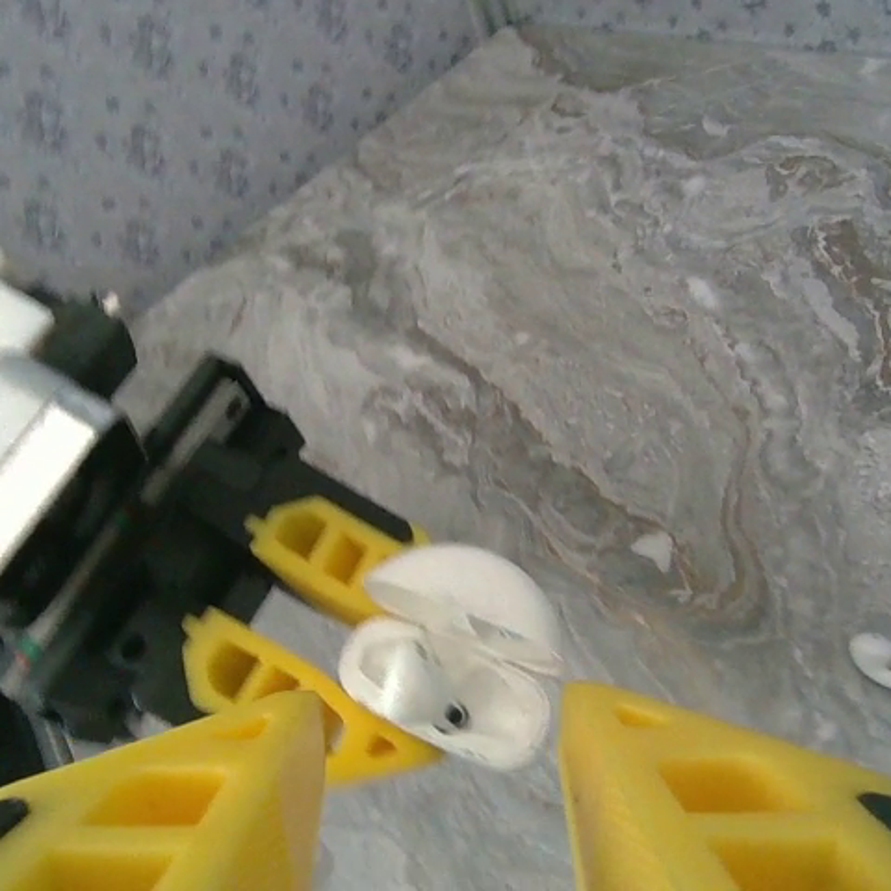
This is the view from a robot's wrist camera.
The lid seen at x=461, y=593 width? 0.020 m
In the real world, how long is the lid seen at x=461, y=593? 0.040 m
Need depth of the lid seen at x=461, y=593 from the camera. 0.152 m
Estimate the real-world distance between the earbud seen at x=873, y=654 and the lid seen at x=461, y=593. 0.217 m
